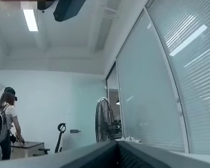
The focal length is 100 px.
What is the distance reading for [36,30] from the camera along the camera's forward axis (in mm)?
1780

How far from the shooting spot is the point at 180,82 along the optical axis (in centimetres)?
63.9

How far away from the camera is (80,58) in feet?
10.065

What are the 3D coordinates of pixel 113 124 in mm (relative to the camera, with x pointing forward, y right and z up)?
(1238, 94, -508)

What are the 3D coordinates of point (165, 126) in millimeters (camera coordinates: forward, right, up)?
(730, 493, -345)

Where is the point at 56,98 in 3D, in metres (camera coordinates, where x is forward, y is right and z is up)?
(2.439, -1.173, -0.340)

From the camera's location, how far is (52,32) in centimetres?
260.9

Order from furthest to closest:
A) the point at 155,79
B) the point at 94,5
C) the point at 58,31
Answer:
1. the point at 58,31
2. the point at 94,5
3. the point at 155,79

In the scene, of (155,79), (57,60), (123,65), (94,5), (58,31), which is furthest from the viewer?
(57,60)

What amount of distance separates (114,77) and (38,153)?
2.327m

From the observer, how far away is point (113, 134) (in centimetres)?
118.6

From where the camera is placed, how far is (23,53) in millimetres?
2820

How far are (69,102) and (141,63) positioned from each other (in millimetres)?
1935

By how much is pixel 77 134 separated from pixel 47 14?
9.308 ft

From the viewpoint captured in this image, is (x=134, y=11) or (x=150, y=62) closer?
(x=150, y=62)

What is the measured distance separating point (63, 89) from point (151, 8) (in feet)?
7.924

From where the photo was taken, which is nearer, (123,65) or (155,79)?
(155,79)

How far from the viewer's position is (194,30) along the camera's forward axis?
1.705 ft

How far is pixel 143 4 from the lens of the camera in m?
1.094

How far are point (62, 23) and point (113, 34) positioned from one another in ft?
4.348

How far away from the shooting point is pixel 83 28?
102.18 inches

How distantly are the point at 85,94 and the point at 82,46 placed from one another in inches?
62.14

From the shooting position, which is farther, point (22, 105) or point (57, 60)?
point (57, 60)
